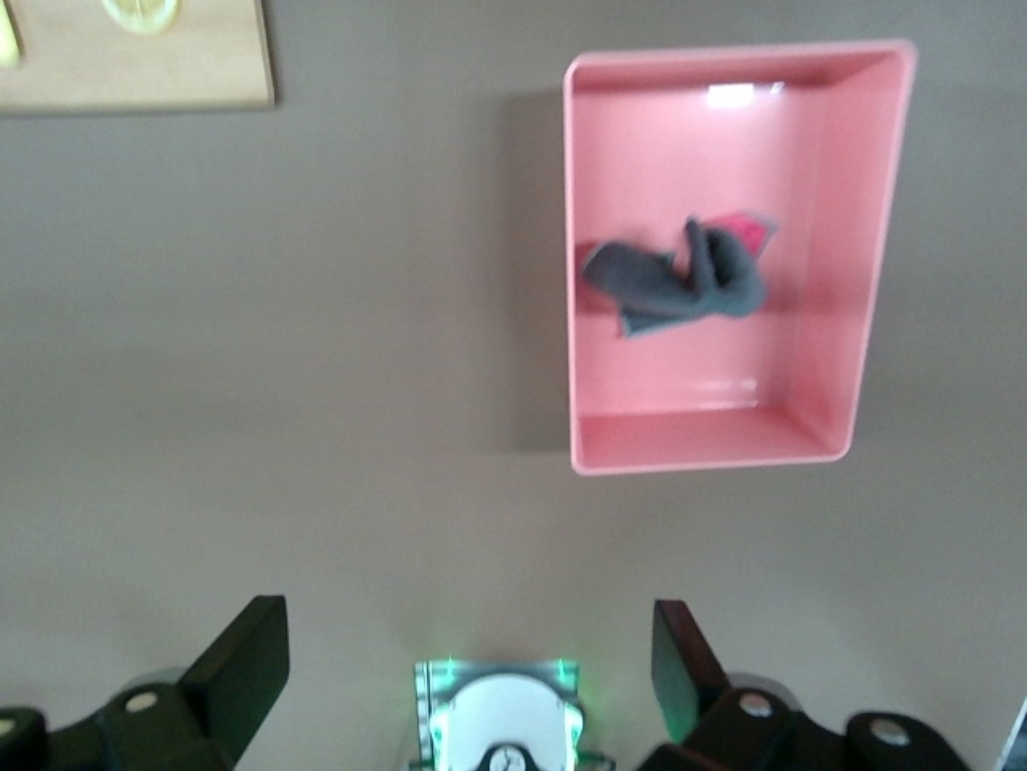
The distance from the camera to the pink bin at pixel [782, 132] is 53.0 cm.
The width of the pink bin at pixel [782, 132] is 25.1 cm.
